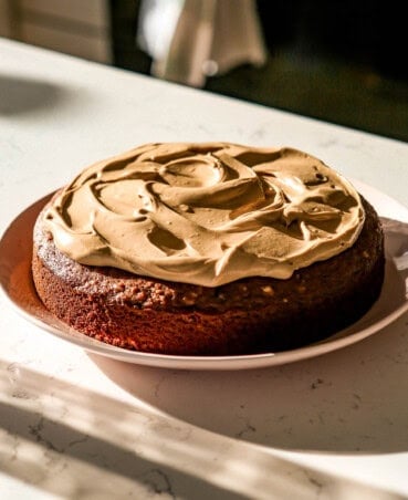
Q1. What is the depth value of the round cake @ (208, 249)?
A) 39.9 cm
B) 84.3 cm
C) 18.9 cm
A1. B) 84.3 cm

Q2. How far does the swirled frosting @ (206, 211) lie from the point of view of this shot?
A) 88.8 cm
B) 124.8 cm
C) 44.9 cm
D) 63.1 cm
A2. A) 88.8 cm

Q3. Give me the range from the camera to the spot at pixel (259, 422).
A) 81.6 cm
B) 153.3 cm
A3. A) 81.6 cm

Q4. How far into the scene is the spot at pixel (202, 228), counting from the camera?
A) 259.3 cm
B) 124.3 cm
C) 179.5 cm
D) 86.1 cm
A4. D) 86.1 cm

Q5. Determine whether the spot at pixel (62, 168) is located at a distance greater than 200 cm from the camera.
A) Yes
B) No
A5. B) No

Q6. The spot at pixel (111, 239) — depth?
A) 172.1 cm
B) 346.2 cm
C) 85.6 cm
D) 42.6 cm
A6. C) 85.6 cm

